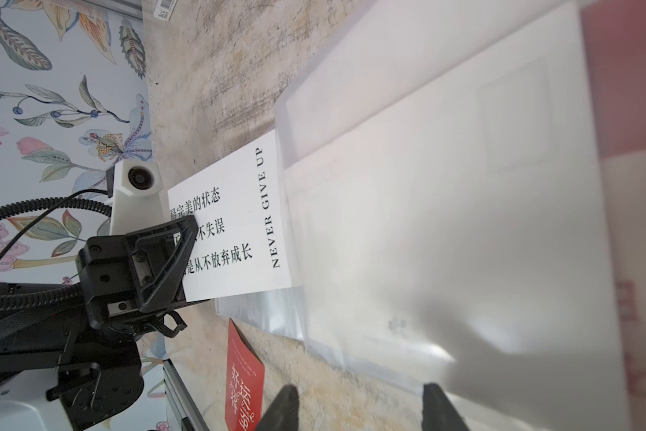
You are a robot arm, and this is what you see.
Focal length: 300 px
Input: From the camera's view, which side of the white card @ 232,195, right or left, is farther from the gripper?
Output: left
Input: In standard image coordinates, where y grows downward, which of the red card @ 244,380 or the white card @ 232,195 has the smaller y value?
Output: the white card
